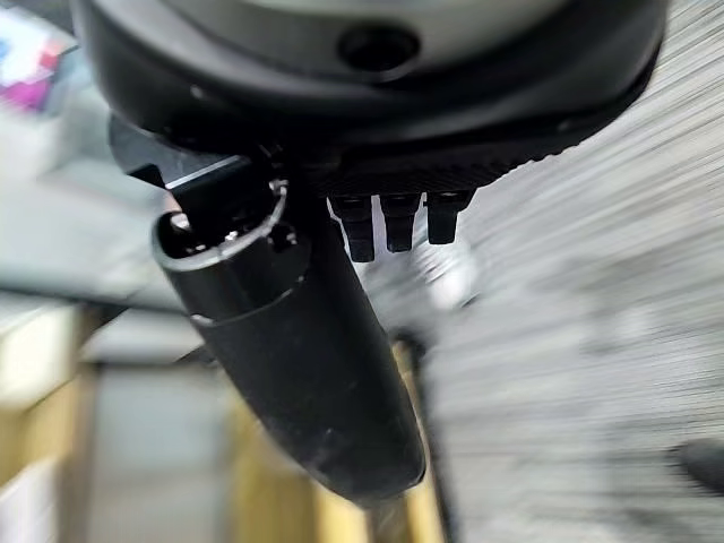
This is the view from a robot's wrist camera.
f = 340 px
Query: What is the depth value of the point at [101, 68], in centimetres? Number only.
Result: 4.4
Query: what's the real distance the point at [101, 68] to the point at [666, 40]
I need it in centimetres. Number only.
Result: 86.5
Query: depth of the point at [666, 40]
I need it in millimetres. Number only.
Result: 571
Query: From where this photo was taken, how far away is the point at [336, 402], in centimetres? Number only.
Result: 7.5
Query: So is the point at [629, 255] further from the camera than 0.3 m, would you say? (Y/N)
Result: Y.
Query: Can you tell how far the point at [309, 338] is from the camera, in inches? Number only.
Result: 2.6
